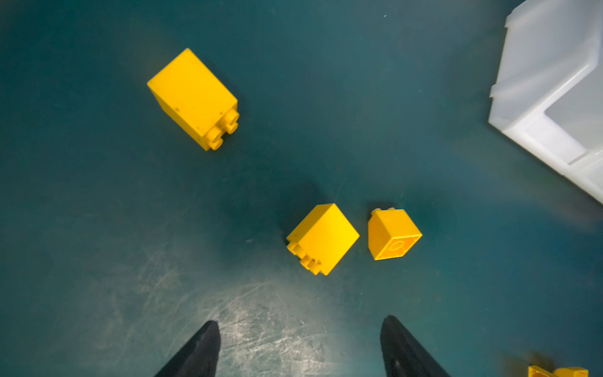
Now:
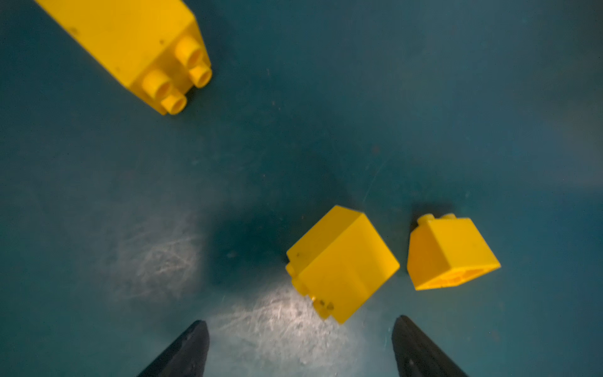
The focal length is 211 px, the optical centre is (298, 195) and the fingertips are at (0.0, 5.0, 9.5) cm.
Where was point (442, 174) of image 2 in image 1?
[384, 182]
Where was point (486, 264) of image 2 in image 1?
[413, 234]
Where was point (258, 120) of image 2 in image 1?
[265, 152]
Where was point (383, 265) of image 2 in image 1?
[349, 235]
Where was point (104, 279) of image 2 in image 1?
[163, 261]
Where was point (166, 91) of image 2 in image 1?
[218, 138]
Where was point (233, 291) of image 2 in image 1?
[251, 267]
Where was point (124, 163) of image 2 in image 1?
[180, 182]
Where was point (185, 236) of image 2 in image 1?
[218, 229]
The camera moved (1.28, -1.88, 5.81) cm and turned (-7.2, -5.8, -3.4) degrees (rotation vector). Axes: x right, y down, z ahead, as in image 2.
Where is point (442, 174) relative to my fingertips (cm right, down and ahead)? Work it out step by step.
Same point in image 1: (384, 182)
Lens distortion: small
With the camera's turn undone = (384, 182) rotated by (7.2, 5.8, 3.4) degrees = (413, 160)
Shift in x = 413 - 442 = -29 px
Pixels from centre = 413 - 298 = 115 px
Depth = (focal length × move right - pixels from centre × move ahead) / shift = (211 × 1.28 - 115 × 5.81) / (-29) = (270.08 - 668.15) / (-29) = -398.07 / (-29) = 13.7 cm
Right of the camera = (x - centre x) × depth / focal length = (442 - 298) × 13.7 / 211 = 9.3 cm
Down from the camera = (y - centre y) × depth / focal length = (174 - 195) × 13.7 / 211 = -1.4 cm
From the fingertips = (right, down, depth) - fingertips = (9.3, -1.4, 13.7) - (0.0, 5.0, 9.5) = (9.3, -6.4, 4.2) cm
Between the fingers? no
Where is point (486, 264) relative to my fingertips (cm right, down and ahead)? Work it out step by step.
Same point in image 1: (413, 234)
Lens distortion: small
With the camera's turn undone = (413, 234) rotated by (7.2, 5.8, 3.4) degrees = (438, 216)
Shift in x = 438 - 486 = -48 px
Pixels from centre = 438 - 298 = 140 px
Depth = (focal length × move right - pixels from centre × move ahead) / shift = (211 × 1.28 - 140 × 5.81) / (-48) = (270.08 - 813.4) / (-48) = -543.32 / (-48) = 11.3 cm
Right of the camera ≈ 10.1 cm
Down from the camera ≈ 3.4 cm
From the fingertips = (right, down, depth) - fingertips = (10.1, 3.4, 11.3) - (0.0, 5.0, 9.5) = (10.1, -1.6, 1.8) cm
Between the fingers? no
